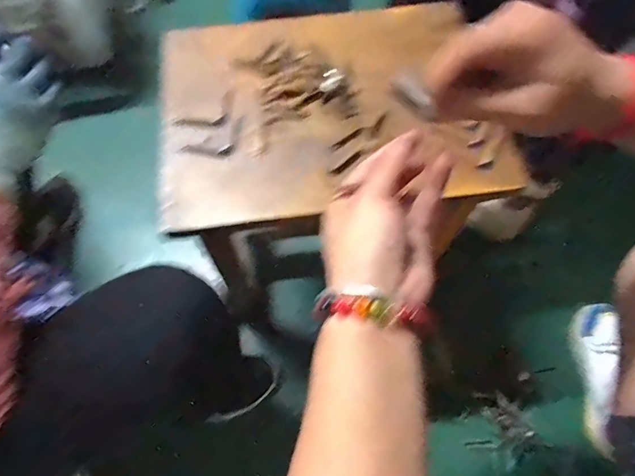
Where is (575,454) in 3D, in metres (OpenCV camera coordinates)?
(0.402, 0.338, 0.669)

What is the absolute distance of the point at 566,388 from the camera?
72.4cm

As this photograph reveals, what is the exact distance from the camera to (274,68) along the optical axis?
513 millimetres

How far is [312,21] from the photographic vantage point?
0.557 m

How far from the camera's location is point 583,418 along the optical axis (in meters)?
0.696

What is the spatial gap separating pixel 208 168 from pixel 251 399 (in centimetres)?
55.6

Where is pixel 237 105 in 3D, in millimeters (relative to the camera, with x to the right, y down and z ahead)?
(-92, -154, 486)

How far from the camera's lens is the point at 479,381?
2.434 ft

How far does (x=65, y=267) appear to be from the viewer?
32.40 inches

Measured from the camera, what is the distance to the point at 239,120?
1.572ft

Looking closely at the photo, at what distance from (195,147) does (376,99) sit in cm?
21.1

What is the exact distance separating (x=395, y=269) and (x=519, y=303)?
65.2 centimetres

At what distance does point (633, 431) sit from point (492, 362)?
0.315m

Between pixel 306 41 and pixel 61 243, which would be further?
pixel 61 243

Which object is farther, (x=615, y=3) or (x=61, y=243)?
(x=61, y=243)

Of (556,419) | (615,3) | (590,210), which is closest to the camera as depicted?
(615,3)

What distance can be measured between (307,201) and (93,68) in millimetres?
911

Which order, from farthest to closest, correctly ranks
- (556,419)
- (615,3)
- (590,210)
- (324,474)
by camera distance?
(590,210), (556,419), (615,3), (324,474)

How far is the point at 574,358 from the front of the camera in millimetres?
744

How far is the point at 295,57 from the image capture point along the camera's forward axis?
51.5 centimetres

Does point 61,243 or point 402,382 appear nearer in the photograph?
point 402,382

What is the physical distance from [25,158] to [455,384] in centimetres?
70.3

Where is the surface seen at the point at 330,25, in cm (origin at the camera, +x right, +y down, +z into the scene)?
(1.7, -28.1, 55.9)
